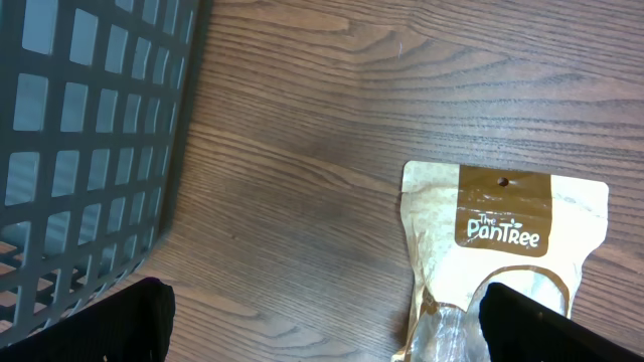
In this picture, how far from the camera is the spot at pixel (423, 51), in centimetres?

I'd say 26.9 cm.

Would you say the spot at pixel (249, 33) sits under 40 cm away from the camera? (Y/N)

Y.

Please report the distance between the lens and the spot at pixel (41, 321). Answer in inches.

It's roughly 7.4 in from the lens.

